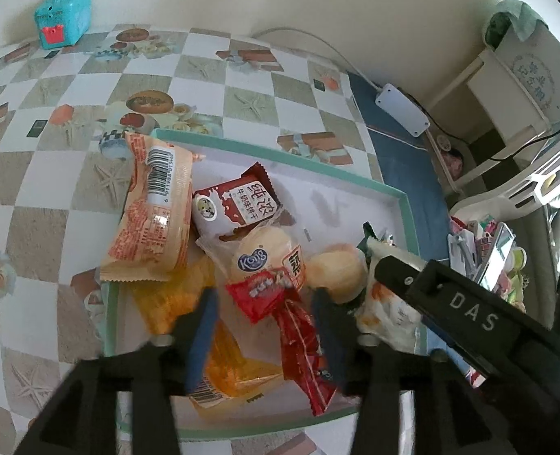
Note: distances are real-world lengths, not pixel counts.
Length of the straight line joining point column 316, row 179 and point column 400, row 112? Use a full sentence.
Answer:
The distance of point column 316, row 179 from point column 400, row 112 is about 12.4 inches.
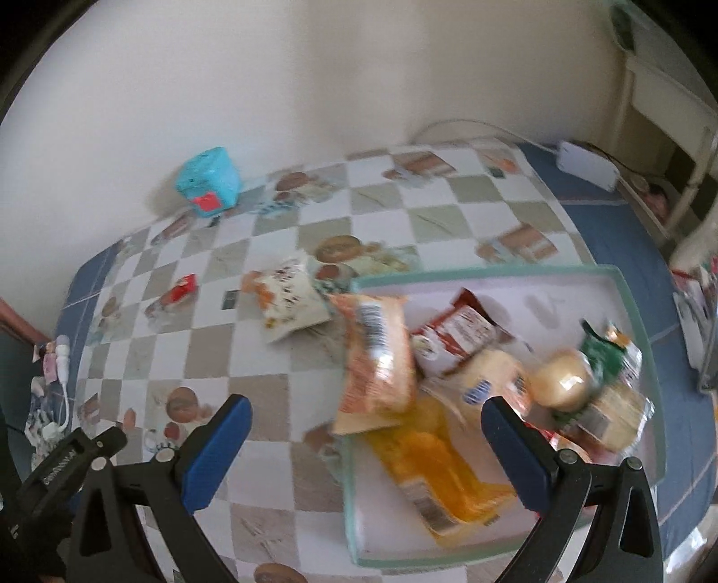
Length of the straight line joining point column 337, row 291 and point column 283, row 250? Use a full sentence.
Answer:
The distance of point column 337, row 291 from point column 283, row 250 is about 3.8 inches.
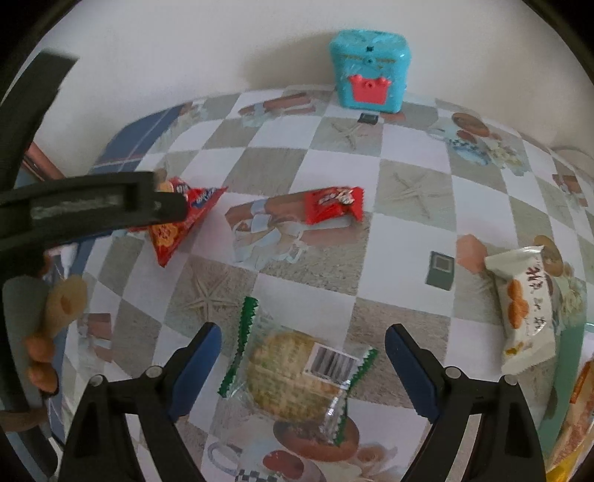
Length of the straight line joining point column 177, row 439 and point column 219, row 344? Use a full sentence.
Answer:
The distance of point column 177, row 439 from point column 219, row 344 is about 2.5 inches.
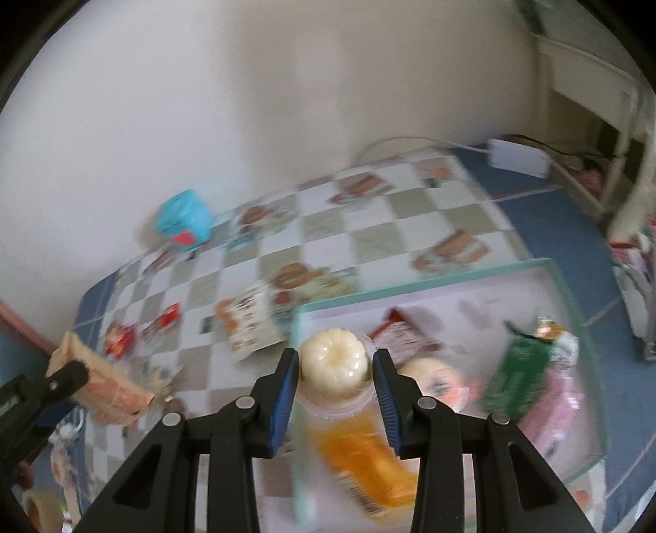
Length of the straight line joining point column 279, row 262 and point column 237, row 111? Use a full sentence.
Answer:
The distance of point column 279, row 262 from point column 237, row 111 is about 10.4 inches.
